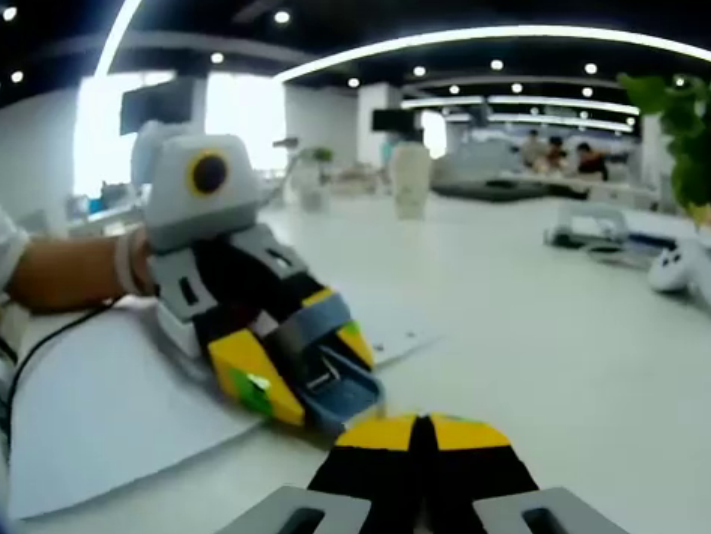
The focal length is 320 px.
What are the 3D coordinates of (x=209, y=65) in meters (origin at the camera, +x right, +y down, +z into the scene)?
(-2.403, -3.014, 3.835)

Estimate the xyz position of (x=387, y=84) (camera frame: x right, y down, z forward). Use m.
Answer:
(0.475, -3.534, 5.496)

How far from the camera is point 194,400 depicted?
143mm

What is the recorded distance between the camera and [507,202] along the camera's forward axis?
0.747m

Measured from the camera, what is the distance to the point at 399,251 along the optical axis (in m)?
0.369

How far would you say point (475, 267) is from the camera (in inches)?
11.96

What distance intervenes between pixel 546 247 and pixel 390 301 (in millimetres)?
251

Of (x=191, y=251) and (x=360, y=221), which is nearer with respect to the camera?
(x=191, y=251)

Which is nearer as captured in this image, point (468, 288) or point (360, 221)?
point (468, 288)

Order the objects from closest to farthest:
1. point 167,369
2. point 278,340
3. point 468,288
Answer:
point 278,340, point 167,369, point 468,288

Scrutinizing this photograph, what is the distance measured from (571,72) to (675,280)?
224.99 inches

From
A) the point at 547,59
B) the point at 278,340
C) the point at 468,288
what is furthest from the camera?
the point at 547,59

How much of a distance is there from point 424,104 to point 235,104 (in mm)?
3472

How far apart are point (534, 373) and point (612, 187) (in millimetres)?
2910

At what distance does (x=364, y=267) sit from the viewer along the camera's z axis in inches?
12.84

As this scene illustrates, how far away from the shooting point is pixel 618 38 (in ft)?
6.670

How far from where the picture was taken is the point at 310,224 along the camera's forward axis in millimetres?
568

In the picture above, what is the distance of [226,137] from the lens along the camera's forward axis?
0.175m

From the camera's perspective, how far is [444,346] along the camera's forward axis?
0.587ft

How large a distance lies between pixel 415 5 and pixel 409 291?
408.8 cm

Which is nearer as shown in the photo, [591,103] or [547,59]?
[547,59]

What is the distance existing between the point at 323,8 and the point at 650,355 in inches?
171.56

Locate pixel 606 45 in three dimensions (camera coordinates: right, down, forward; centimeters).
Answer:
(330.2, -321.6, 261.2)
